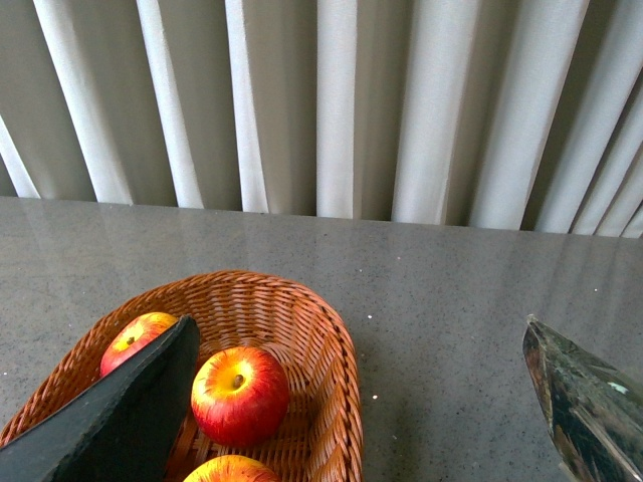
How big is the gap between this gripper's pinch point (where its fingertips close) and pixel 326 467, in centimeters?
20.7

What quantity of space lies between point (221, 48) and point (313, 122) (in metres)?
0.173

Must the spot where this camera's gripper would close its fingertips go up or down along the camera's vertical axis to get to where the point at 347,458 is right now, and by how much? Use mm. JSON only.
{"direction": "down", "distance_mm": 110}

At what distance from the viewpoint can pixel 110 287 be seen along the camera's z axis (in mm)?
515

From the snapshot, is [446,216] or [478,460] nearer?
[478,460]

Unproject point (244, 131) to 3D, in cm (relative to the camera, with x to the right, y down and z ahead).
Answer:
(-11.6, -17.5, 60.9)

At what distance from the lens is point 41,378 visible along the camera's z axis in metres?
0.389

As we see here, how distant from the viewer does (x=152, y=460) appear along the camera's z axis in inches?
3.11

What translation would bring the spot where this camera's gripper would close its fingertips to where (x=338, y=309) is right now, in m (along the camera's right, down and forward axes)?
(0.011, 0.055, 0.374)

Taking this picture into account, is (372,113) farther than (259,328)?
Yes

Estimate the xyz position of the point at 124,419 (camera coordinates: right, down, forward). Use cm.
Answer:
(-3.4, 3.0, 6.9)

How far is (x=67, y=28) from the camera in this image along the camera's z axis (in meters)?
0.552

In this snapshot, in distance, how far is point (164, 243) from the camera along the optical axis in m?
0.610

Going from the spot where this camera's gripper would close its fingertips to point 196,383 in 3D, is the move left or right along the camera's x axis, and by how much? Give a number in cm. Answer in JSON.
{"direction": "left", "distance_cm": 9.8}

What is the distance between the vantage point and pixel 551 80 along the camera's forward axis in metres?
0.517

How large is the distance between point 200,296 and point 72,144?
1.632 ft

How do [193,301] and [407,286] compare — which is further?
[407,286]

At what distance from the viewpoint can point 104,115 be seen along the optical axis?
63.3 cm

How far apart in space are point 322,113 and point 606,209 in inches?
18.20

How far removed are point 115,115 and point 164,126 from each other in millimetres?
91

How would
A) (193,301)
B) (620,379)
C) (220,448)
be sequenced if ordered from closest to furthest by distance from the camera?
(620,379)
(220,448)
(193,301)

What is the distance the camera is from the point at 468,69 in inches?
20.86

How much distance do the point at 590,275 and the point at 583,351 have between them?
21.95 inches

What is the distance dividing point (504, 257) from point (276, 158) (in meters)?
0.377

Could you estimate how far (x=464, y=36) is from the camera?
0.503 meters

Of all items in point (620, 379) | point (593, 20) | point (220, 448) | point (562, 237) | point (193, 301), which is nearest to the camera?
point (620, 379)

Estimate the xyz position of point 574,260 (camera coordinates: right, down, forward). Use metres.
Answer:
(0.368, 0.022, 0.577)
